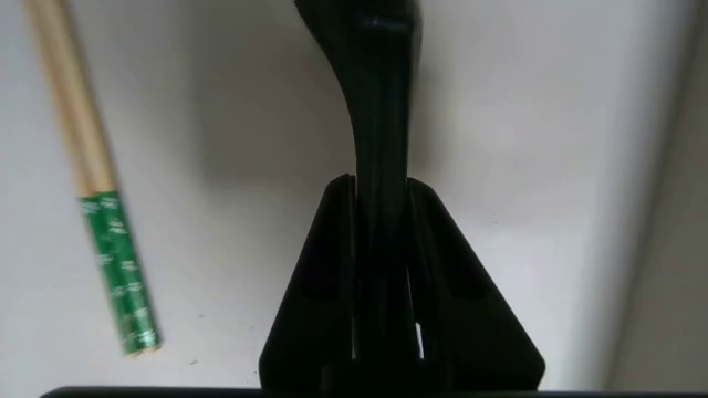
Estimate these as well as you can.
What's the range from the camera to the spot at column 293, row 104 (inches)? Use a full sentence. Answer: In this image, the depth of the spot at column 293, row 104 is roughly 6.0 inches.
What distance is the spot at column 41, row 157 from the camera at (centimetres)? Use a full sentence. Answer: The distance between the lens and the spot at column 41, row 157 is 14.8 centimetres.
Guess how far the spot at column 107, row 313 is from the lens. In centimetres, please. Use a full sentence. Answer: The spot at column 107, row 313 lies at roughly 16.8 centimetres from the camera.
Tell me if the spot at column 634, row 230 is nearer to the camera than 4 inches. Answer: No
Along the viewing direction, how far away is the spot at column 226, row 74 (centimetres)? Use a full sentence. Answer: In camera coordinates, the spot at column 226, row 74 has a depth of 14.9 centimetres.
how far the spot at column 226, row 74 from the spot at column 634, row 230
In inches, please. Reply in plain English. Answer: Straight-line distance, the spot at column 226, row 74 to the spot at column 634, row 230: 8.0 inches.
